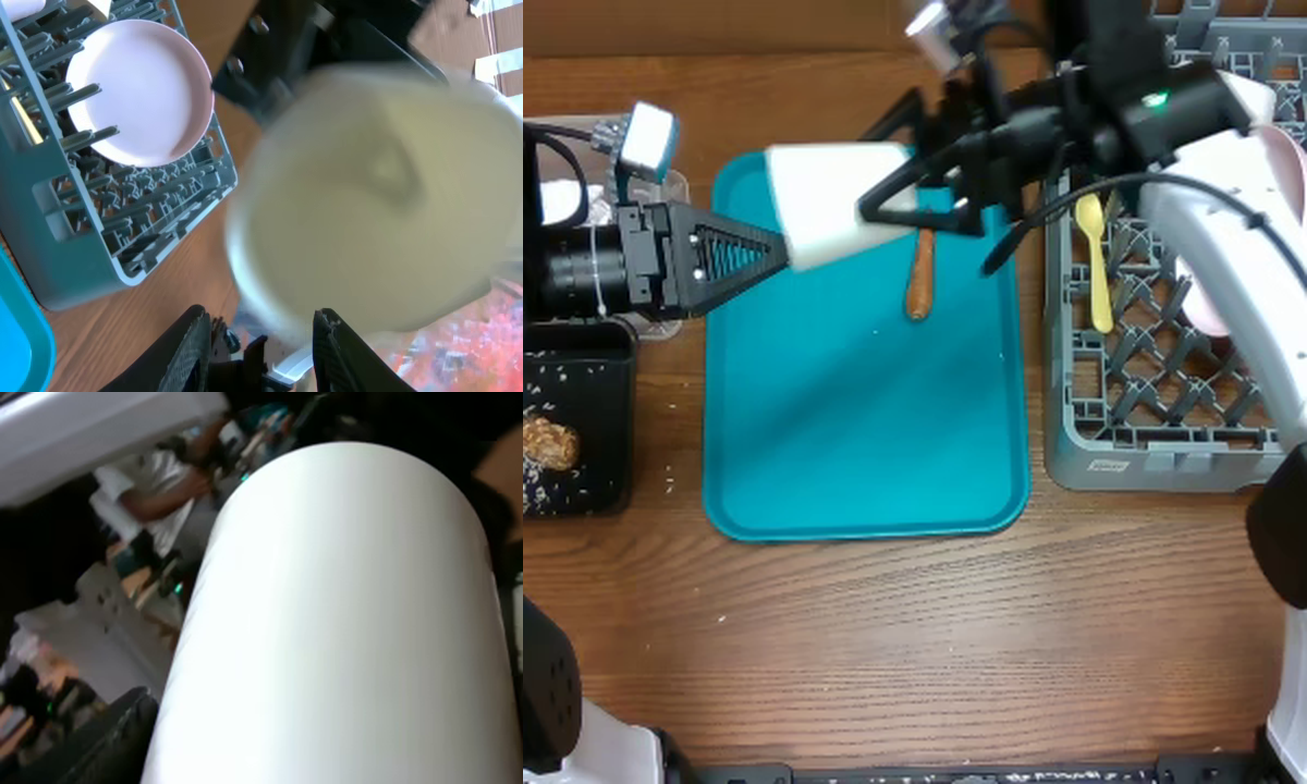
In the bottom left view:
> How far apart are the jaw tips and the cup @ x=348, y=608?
approx. 25 millimetres
